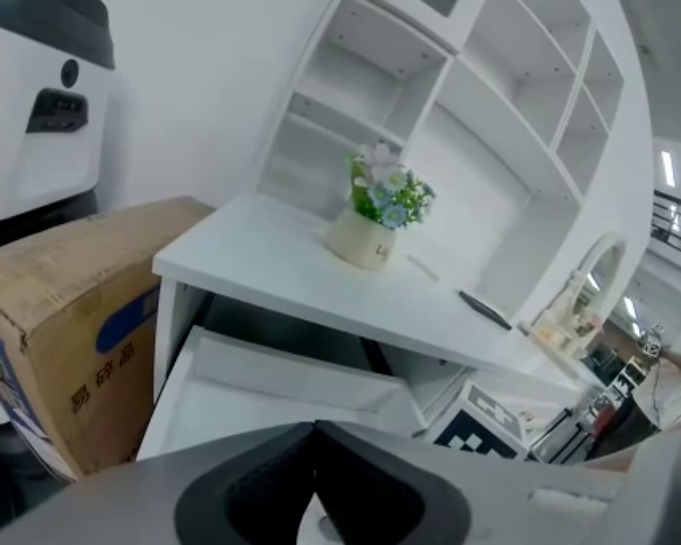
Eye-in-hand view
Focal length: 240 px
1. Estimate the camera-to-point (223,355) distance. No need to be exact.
About 27 cm.
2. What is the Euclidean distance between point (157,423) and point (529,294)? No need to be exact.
I'd say 109 cm.
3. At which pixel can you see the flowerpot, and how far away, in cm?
(366,239), 39 cm
